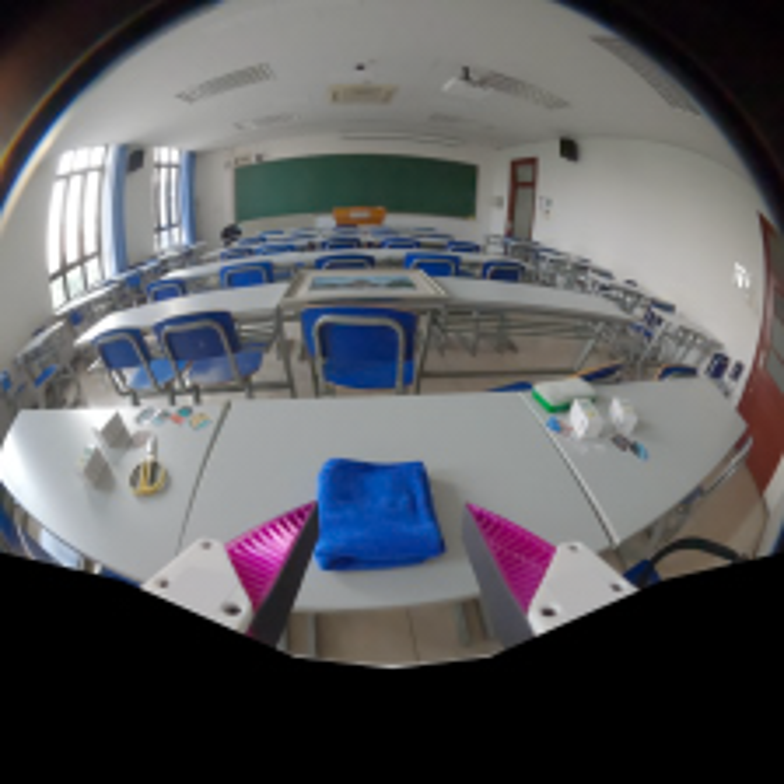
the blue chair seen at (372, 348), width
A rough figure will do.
368mm.
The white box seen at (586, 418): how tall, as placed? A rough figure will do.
47mm.
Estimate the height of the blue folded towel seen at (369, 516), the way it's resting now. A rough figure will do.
42mm.
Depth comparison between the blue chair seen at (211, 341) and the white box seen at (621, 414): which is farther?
The blue chair.
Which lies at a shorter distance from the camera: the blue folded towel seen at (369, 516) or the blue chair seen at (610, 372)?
The blue folded towel.
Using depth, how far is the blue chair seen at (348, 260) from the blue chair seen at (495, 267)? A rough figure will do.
1044mm.
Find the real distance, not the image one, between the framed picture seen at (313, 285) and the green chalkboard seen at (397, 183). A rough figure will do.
6085mm.
